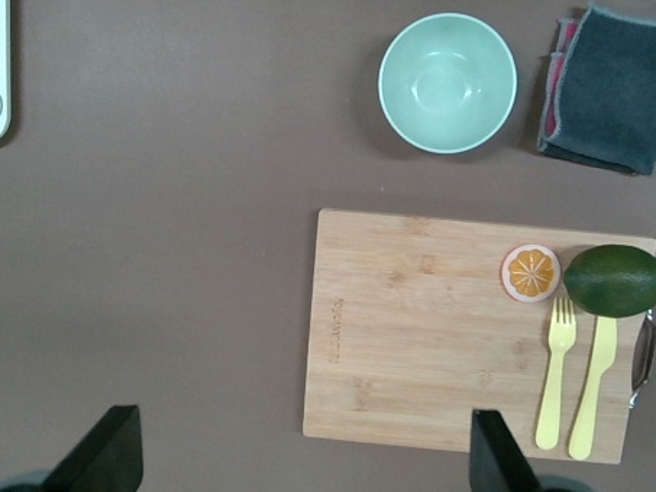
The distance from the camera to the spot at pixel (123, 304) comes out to 23.5 inches.
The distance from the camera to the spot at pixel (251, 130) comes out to 21.9 inches.
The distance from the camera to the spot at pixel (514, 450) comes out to 5.0 inches.
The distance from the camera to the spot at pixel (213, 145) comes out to 22.1 inches.
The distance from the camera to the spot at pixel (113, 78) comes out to 22.0 inches.
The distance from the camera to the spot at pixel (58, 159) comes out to 22.7 inches.
